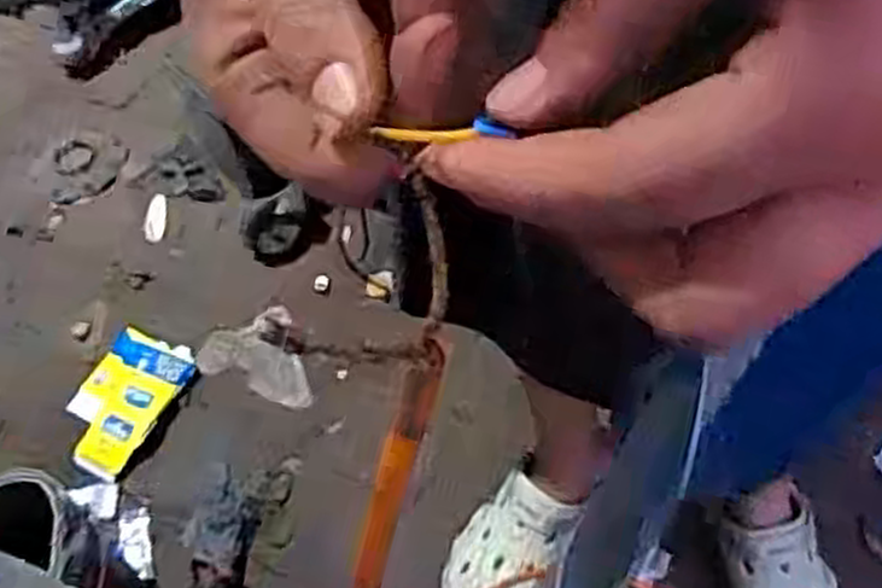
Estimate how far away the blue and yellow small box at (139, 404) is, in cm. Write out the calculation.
Edges: (169, 343), (76, 468)
Actual size ≈ 19.3 cm
Size in pixels = sqrt((169 - 76)^2 + (468 - 343)^2) = 156 px
Focal length ≈ 960 px
Depth = focal length * actual size / size in pixels = 960 * 19.3 / 156 = 118.8 cm
